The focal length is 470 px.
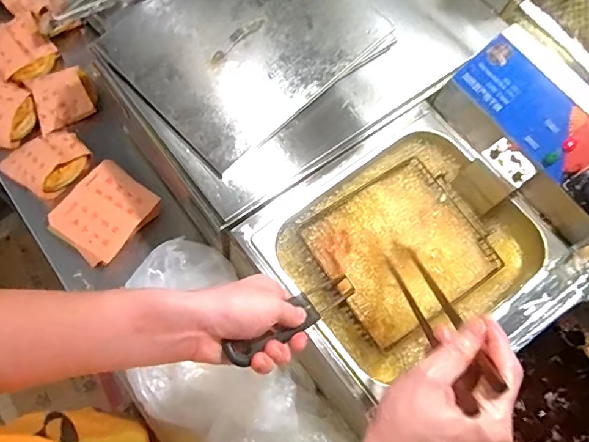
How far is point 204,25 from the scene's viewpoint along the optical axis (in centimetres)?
62.6

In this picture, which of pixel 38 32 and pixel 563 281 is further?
pixel 38 32

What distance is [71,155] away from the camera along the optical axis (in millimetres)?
726

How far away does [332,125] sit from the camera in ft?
2.110

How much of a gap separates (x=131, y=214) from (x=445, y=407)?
1.756 ft

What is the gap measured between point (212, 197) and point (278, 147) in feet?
0.353

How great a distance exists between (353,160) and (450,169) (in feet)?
0.448

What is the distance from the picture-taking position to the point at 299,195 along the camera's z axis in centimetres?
60.4

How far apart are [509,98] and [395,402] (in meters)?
0.416

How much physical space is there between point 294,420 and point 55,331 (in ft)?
1.025

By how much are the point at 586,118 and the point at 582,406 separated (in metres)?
0.350

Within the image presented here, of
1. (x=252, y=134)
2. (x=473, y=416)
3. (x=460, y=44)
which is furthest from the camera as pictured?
(x=460, y=44)

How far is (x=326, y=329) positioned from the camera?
551 mm

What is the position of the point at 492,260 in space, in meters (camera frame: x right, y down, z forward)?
(0.251, 0.050, 0.625)

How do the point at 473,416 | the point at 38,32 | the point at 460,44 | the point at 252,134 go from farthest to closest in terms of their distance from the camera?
1. the point at 38,32
2. the point at 460,44
3. the point at 252,134
4. the point at 473,416

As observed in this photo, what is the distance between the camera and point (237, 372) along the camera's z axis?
2.077 ft

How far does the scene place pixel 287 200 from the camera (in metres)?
0.598

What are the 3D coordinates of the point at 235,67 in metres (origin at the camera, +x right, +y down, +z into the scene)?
(-0.080, -0.204, 0.620)

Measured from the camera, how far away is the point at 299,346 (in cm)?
43.9

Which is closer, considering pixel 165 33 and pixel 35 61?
pixel 165 33

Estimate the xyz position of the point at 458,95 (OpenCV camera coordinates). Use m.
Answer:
(0.228, -0.177, 0.686)

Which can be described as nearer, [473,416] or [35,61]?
[473,416]

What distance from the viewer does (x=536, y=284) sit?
1.948ft
